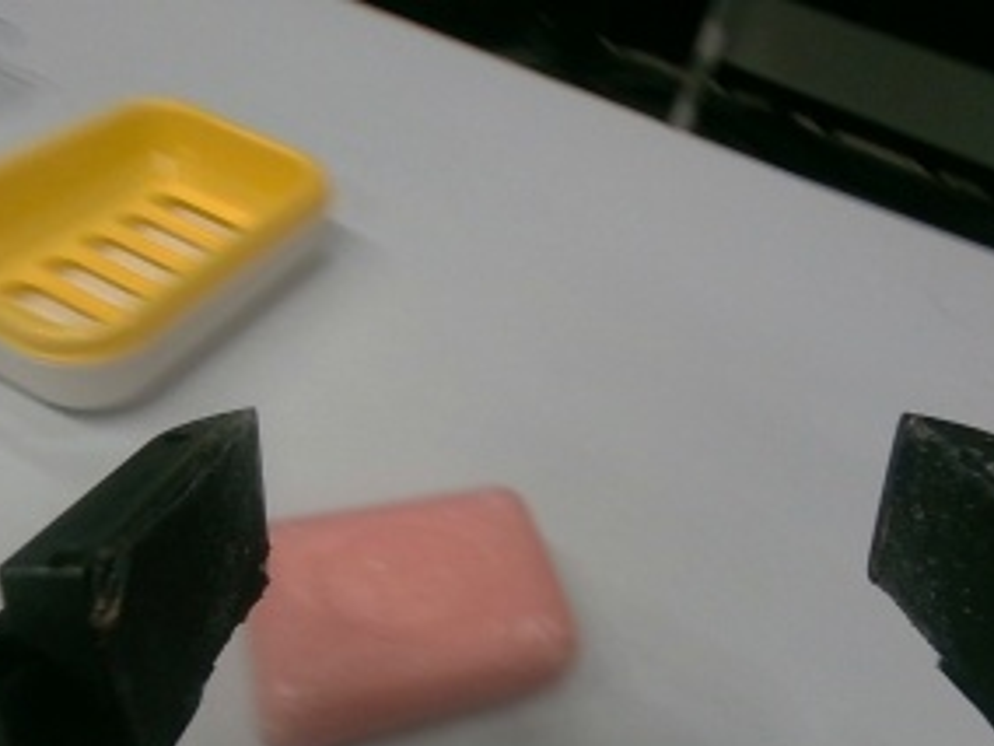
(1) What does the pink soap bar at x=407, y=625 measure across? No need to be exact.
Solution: Approximately 73 mm
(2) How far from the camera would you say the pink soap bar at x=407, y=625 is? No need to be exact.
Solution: Approximately 175 mm
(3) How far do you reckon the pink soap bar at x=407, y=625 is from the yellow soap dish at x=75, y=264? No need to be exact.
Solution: Approximately 183 mm
